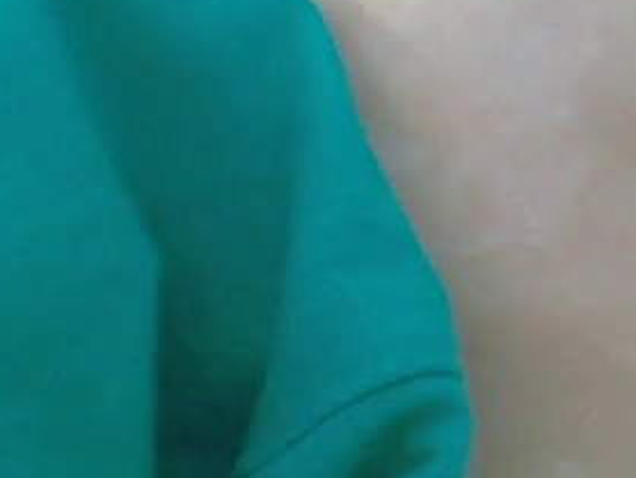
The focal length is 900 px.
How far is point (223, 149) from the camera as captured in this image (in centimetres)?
12.5

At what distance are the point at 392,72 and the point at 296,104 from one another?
0.013 meters

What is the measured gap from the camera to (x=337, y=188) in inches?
4.63

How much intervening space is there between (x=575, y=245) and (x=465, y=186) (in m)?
0.016

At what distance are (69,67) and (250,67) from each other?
26 mm

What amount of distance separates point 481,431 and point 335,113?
1.80 inches

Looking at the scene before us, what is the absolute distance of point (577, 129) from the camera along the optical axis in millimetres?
113

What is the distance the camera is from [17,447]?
113 mm

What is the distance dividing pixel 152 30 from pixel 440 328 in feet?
0.189

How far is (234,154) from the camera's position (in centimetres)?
12.4

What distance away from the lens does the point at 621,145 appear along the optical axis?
0.365 feet

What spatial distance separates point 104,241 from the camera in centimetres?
12.4

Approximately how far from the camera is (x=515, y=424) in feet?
0.382

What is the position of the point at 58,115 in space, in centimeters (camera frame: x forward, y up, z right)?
(12.5, 1.7, -3.6)

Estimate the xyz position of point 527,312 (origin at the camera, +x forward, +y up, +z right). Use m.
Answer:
(0.116, -0.009, 0.026)

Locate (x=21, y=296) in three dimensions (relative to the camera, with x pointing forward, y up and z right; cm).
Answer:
(11.8, -0.8, -4.0)

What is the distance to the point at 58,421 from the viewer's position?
0.380 ft

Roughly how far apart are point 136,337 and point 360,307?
0.106 ft
